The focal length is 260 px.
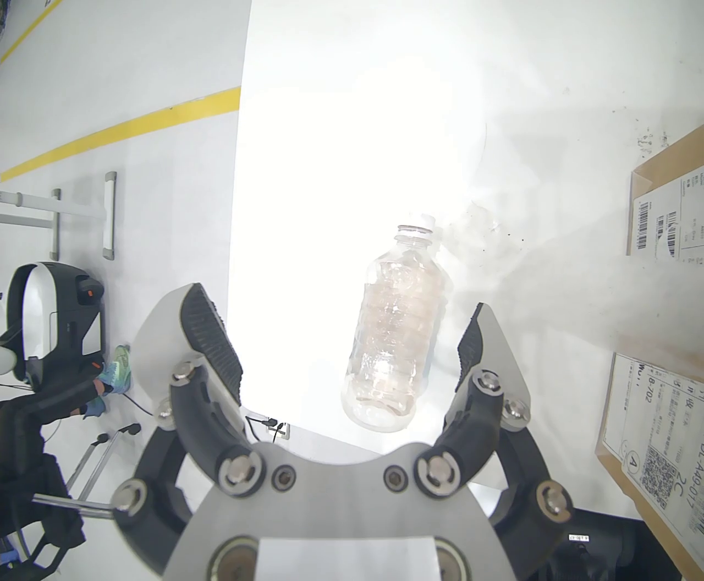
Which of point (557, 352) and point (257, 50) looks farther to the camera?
point (257, 50)

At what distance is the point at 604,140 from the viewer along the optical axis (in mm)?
194

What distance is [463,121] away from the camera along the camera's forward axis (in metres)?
0.23

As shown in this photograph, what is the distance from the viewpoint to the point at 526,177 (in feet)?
0.71

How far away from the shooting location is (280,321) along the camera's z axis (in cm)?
31.3

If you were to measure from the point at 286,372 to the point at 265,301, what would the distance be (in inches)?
3.50

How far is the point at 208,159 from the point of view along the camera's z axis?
1.13 metres

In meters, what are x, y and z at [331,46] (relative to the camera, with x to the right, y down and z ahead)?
(-0.012, -0.268, 0.272)

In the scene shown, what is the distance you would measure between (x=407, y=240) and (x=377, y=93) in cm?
16.5

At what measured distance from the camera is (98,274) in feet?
4.69

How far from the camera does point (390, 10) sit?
0.25 m

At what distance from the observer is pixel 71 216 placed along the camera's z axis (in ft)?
5.01

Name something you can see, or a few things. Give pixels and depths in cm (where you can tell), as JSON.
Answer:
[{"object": "tabletop", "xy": [358, 138], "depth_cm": 26.8}, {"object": "clear plastic bottle", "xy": [395, 329]}]

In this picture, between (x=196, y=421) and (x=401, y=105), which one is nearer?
(x=196, y=421)

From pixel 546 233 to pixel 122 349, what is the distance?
174.9 cm

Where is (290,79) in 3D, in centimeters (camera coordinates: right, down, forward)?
(-6.0, -24.6, 29.2)

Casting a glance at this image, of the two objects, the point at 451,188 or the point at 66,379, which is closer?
the point at 451,188

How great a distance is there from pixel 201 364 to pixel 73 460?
8.595 feet
